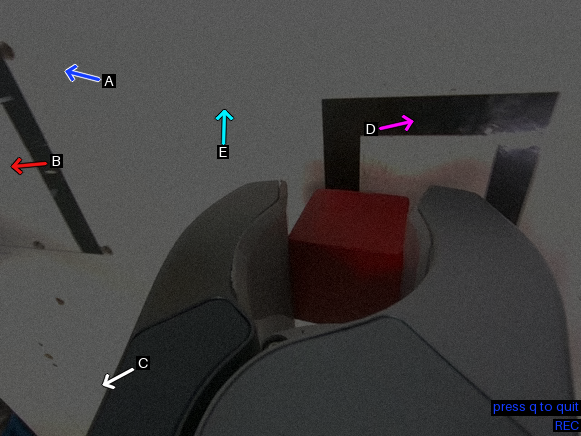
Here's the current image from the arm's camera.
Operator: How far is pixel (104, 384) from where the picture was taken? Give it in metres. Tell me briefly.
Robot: About 0.394 meters.
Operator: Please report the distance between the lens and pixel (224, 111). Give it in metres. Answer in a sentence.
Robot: I'd estimate 0.178 meters.
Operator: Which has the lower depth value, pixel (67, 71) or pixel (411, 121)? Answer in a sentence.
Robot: Pixel (411, 121) sits closer.
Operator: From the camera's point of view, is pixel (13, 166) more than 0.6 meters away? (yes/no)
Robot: no
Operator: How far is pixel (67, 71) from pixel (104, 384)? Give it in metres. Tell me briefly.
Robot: Around 0.348 meters.
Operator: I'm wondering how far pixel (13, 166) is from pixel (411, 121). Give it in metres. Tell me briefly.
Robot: Estimated: 0.250 meters.
